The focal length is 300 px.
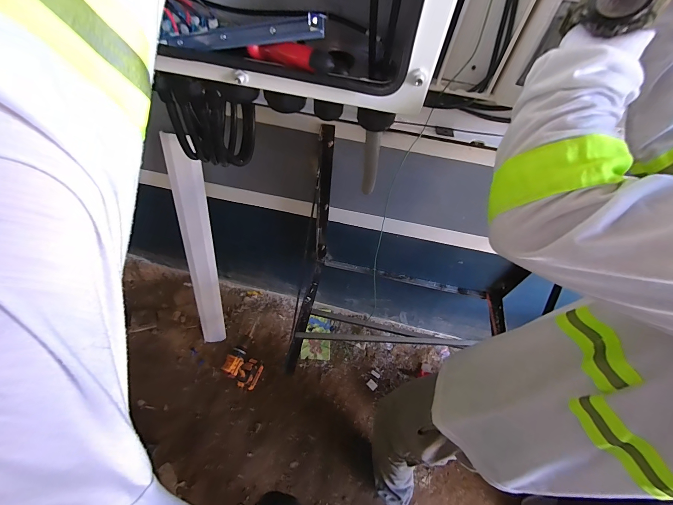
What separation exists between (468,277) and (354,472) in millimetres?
922

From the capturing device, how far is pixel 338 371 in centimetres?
140.2

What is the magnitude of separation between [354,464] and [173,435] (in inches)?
29.41

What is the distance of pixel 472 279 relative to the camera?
3.917 feet

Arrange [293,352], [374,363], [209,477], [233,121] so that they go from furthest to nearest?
[374,363], [209,477], [293,352], [233,121]

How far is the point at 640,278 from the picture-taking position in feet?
0.74

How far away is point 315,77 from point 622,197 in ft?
1.04

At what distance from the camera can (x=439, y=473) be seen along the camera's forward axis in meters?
1.22

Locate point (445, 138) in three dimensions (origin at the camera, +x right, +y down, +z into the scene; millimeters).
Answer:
(241, -253, 659)

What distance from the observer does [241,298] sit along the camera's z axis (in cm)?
154.3

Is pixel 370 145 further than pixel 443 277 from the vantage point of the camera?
No

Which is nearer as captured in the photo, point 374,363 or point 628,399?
point 628,399

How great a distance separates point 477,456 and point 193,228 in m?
1.02

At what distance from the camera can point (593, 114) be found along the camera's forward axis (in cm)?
26.1

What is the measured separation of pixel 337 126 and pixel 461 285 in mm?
829

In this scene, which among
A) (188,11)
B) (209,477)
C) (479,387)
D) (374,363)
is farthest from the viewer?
(374,363)

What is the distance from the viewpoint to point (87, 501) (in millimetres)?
147

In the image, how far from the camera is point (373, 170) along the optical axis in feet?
1.69

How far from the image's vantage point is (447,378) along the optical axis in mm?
631

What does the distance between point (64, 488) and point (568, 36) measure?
508mm

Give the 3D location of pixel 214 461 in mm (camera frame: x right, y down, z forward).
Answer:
(-484, 825, 1172)

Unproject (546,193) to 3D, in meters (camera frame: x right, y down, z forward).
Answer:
(0.191, -0.054, 0.270)

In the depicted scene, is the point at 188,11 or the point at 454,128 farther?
the point at 454,128
